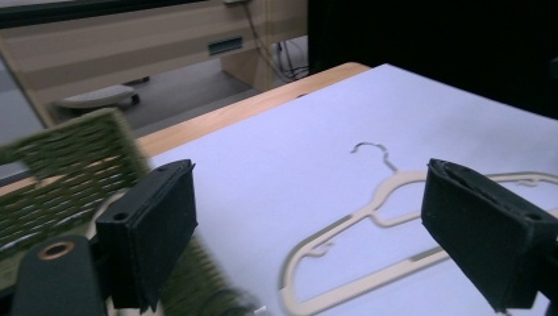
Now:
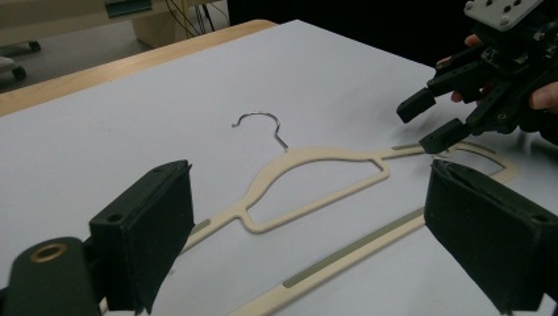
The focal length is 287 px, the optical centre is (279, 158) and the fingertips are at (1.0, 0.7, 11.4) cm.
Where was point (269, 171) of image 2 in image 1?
[386, 185]
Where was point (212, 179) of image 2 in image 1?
[344, 189]
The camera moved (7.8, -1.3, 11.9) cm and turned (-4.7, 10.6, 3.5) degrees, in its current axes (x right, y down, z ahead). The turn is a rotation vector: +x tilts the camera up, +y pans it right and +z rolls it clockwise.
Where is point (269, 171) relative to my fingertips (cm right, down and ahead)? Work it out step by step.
Match in image 1: (386, 185)
Lens distortion: small
Corrected for the turn = (386, 185) rotated by (4.7, -10.6, -3.5) degrees = (329, 156)
Disparity in x = 329 - 269 = 60 px
Pixels from centre = 329 - 279 = 50 px
Depth = (focal length * move right - pixels from centre * move ahead) / disparity = (287 * 7.8 - 50 * 11.9) / 60 = (2238.6 - 595) / 60 = 1643.6 / 60 = 27.4 cm
Right of the camera = (x - centre x) * depth / focal length = (269 - 279) * 27.4 / 287 = -1.0 cm
Down from the camera = (y - centre y) * depth / focal length = (171 - 158) * 27.4 / 287 = 1.2 cm
From the fingertips = (right, down, depth) - fingertips = (-1.0, 1.2, 27.4) - (1.0, 0.7, 11.4) = (-2.0, 0.5, 16.0) cm
Is that point where the fingertips would close? no
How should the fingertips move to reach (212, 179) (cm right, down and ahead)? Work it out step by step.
Match in image 1: (344, 189)
Lens distortion: small
Corrected for the turn = (344, 189) rotated by (4.7, -10.6, -3.5) degrees = (291, 163)
Disparity in x = 291 - 212 = 79 px
Pixels from centre = 291 - 279 = 12 px
Depth = (focal length * move right - pixels from centre * move ahead) / disparity = (287 * 7.8 - 12 * 11.9) / 79 = (2238.6 - 142.8) / 79 = 2095.8 / 79 = 26.5 cm
Right of the camera = (x - centre x) * depth / focal length = (212 - 279) * 26.5 / 287 = -6.2 cm
Down from the camera = (y - centre y) * depth / focal length = (179 - 158) * 26.5 / 287 = 1.9 cm
From the fingertips = (right, down, depth) - fingertips = (-6.2, 1.9, 26.5) - (1.0, 0.7, 11.4) = (-7.2, 1.2, 15.1) cm
Is that point where the fingertips would close? no
